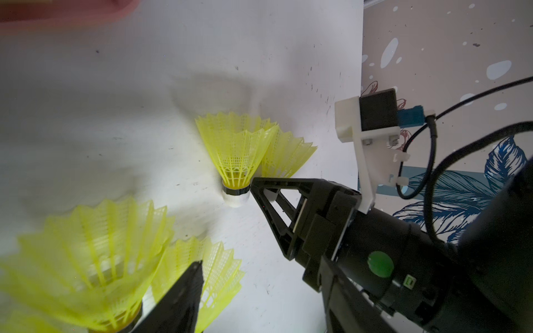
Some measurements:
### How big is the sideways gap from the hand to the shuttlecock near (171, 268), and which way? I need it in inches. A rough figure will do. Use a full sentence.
Measured sideways from the fingers, the position of the shuttlecock near (171, 268) is 3 in left.

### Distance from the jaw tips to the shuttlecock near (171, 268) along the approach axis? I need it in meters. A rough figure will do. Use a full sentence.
In the gripper's forward direction, the gap from the tips to the shuttlecock near (171, 268) measures 0.03 m.

